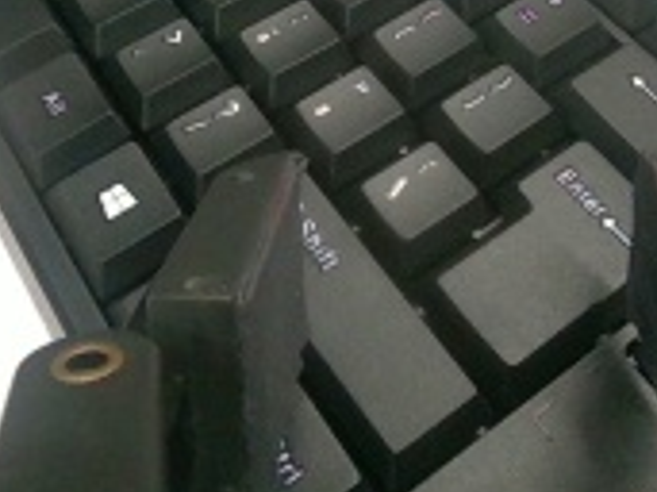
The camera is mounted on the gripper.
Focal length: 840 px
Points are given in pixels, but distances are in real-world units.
Pixel (470, 263) and pixel (436, 78) are 3 centimeters apart.
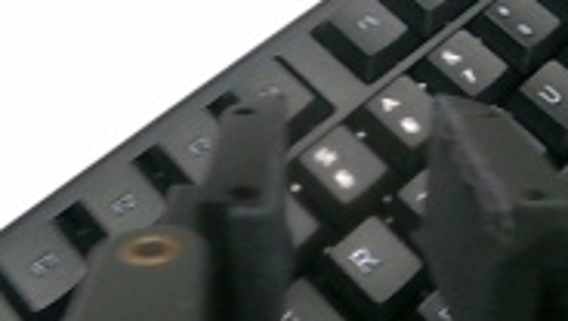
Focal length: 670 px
Pixel (325, 54) and pixel (344, 285) are 5 centimeters apart.
